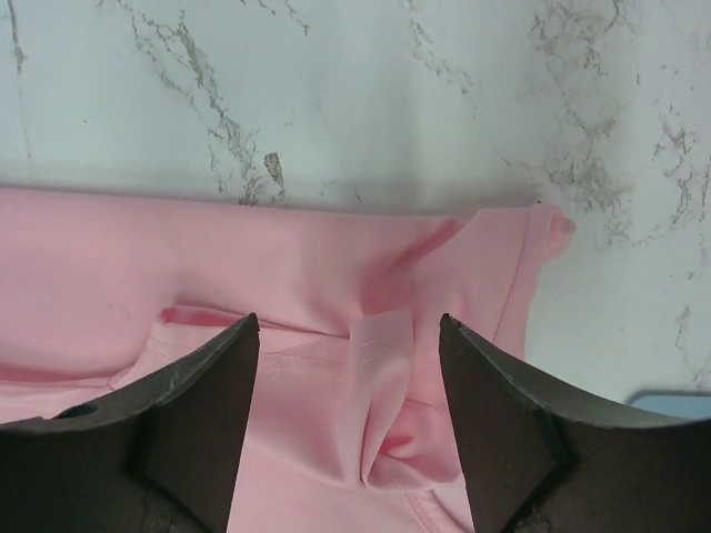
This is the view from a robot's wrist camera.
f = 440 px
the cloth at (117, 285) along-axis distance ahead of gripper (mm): 47
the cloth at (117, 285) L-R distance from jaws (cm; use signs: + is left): 11.1
